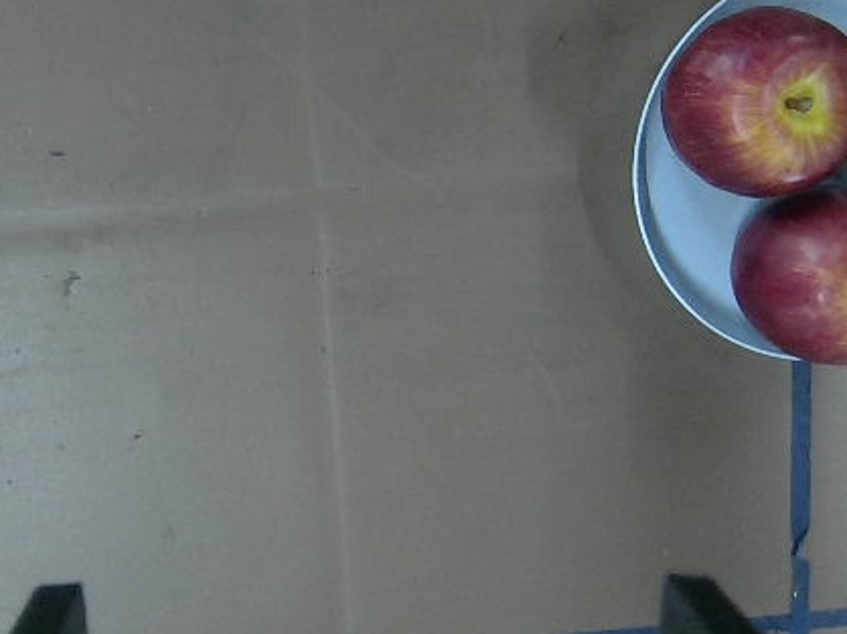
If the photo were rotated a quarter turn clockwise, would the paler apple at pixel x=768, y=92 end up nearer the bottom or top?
bottom
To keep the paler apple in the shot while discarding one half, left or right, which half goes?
left
